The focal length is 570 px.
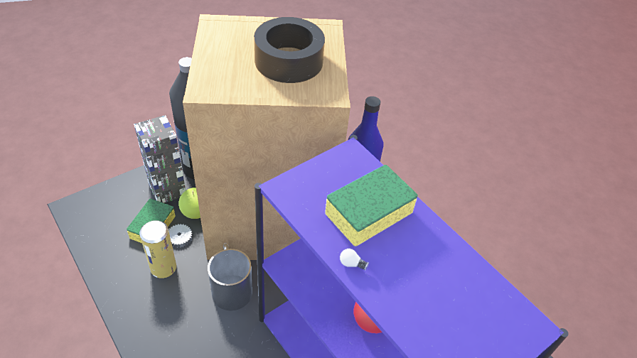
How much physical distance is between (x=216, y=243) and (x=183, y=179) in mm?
194

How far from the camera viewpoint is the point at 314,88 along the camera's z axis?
0.917 m

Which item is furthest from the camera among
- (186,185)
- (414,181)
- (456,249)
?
(414,181)

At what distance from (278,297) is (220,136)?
0.392 metres

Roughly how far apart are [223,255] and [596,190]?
2046 mm

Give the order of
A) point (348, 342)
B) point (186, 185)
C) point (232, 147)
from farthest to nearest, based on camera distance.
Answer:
point (186, 185)
point (232, 147)
point (348, 342)

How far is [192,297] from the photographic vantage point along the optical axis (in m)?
1.145

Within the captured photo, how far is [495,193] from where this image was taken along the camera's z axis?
252.0 cm

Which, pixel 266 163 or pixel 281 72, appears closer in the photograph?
pixel 281 72

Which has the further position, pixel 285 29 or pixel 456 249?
pixel 285 29

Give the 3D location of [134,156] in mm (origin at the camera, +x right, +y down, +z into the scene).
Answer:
(-814, -99, 2529)

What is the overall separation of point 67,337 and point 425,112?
6.134 feet

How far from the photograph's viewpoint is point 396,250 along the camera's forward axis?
758mm

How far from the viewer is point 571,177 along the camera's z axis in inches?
102.90

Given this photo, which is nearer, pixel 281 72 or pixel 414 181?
pixel 281 72

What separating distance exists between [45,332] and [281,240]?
1.256 meters

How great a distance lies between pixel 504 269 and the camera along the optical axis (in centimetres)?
226.0

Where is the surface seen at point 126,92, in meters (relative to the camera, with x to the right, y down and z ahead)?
(-0.940, -0.424, 2.801)

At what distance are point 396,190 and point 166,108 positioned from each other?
7.122 feet

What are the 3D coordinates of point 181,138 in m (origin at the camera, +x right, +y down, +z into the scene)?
(-0.301, -0.088, 1.255)

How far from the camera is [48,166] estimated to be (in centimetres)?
246.1

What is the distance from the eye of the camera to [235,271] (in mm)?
1169

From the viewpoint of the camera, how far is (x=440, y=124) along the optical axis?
279.1cm
